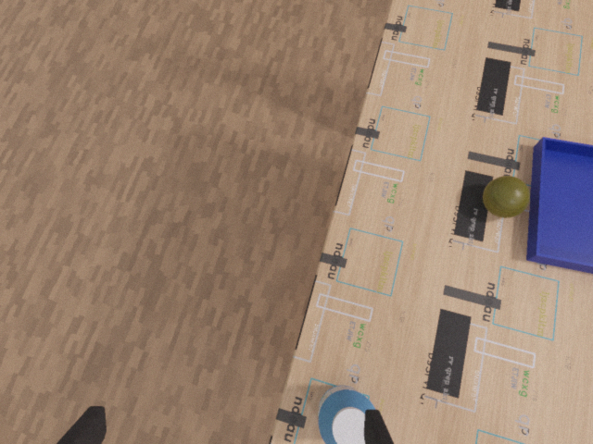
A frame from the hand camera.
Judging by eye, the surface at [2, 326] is 134.5 centimeters from the camera.
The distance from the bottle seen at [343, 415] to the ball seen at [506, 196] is 29.9 centimeters.
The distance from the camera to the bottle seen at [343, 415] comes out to 32.4 centimeters.
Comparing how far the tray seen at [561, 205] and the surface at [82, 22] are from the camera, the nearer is the tray seen at [561, 205].
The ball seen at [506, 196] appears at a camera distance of 46.1 centimeters.
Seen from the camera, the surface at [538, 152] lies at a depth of 50.9 centimeters.
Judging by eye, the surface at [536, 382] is 44.1 centimeters from the camera.
